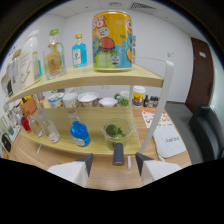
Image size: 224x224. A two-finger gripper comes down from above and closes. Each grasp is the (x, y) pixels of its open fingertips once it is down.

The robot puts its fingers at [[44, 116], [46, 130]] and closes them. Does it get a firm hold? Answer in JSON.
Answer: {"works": true}

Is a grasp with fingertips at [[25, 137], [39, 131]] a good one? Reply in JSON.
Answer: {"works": false, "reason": "misses"}

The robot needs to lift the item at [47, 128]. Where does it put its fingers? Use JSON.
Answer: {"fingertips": [[37, 126], [54, 119]]}

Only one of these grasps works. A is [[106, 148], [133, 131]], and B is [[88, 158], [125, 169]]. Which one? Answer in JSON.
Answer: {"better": "A", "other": "off_balance"}

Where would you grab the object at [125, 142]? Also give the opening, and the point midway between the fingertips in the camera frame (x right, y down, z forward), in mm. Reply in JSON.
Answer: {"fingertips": [[97, 138], [132, 147]], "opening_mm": 79, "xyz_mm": [4, 65, 179]}

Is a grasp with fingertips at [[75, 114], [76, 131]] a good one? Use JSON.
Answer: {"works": true}

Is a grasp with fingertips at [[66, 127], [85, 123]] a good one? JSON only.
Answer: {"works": true}

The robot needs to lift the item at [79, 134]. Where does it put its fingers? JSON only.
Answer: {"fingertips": [[65, 129], [87, 119]]}

